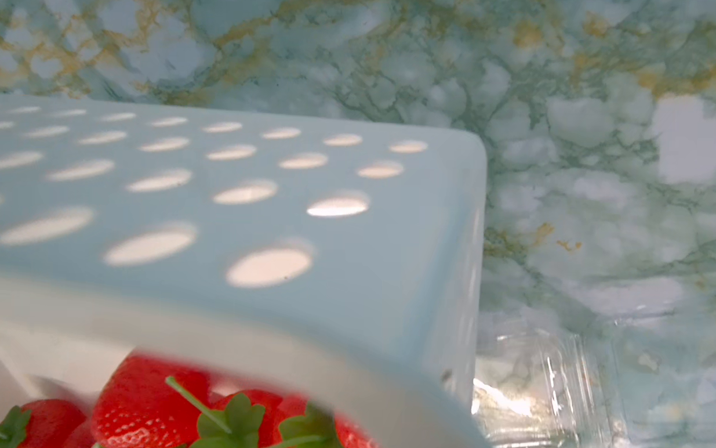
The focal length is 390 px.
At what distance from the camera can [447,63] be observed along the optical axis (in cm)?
21.9

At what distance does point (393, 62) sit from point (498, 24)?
0.061 metres

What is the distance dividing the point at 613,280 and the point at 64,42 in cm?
39.1

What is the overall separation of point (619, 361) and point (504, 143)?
138mm

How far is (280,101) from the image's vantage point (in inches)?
10.38

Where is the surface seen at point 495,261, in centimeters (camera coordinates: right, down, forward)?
(8.4, 2.1, 22.3)

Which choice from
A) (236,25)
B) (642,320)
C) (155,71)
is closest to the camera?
(642,320)

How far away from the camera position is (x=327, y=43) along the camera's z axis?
0.806 ft

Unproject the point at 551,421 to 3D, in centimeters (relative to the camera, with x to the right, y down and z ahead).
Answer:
(12.3, 11.8, 22.2)

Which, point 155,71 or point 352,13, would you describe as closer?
point 352,13

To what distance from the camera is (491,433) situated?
9.46 inches

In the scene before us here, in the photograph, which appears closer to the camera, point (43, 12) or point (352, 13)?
point (352, 13)

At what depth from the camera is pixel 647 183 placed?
0.604 ft

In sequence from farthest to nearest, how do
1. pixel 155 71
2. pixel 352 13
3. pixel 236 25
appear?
1. pixel 155 71
2. pixel 236 25
3. pixel 352 13

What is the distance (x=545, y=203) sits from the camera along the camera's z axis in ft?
0.680

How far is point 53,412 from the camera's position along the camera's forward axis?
9.82 inches

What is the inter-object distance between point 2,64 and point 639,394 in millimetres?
485

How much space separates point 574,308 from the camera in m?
0.208

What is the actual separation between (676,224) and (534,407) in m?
0.132

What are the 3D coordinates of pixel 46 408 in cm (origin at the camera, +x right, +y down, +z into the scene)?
(-16.9, 9.7, 25.1)

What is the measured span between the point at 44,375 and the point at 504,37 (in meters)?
0.333

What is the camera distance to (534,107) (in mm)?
203
